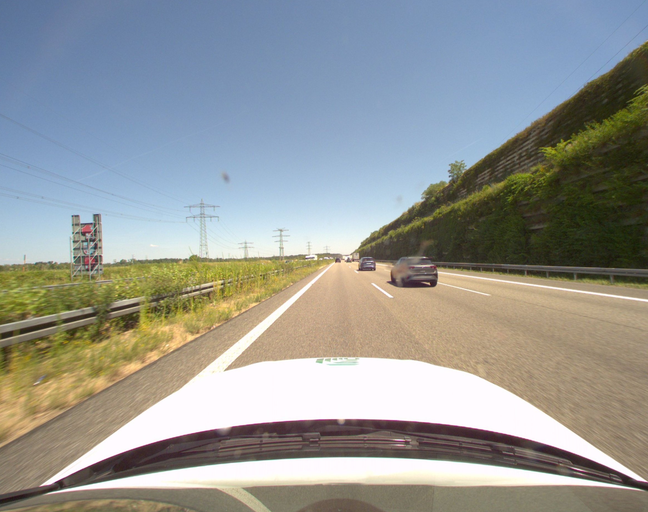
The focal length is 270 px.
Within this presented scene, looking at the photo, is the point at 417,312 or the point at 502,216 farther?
the point at 502,216

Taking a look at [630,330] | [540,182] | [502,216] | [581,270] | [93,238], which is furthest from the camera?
[93,238]

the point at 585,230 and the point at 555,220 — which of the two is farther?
the point at 555,220

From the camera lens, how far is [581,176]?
1826cm

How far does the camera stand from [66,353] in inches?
162

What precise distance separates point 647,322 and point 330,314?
6.96m

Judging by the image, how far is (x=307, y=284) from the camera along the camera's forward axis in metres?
16.1

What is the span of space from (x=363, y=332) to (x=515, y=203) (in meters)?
26.7

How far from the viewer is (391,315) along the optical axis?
7.04 meters

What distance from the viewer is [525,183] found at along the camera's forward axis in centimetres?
2349

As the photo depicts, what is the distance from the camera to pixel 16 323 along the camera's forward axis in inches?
151

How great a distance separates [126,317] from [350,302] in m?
6.09

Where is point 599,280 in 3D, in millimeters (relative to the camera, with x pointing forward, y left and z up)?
(13231, -14174, -1232)

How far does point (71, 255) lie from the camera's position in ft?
89.3

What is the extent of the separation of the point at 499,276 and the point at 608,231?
614 centimetres

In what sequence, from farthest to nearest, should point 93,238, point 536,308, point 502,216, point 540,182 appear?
point 93,238
point 502,216
point 540,182
point 536,308

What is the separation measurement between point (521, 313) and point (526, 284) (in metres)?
8.17

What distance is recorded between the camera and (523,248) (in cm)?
2226

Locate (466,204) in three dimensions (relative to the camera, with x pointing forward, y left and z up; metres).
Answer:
(35.83, -19.55, 6.94)

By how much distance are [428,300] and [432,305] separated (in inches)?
37.0

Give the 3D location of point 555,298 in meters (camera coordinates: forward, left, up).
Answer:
(8.74, -7.81, -1.41)

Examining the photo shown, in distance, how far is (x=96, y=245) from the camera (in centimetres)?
2799

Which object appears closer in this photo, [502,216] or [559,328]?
[559,328]
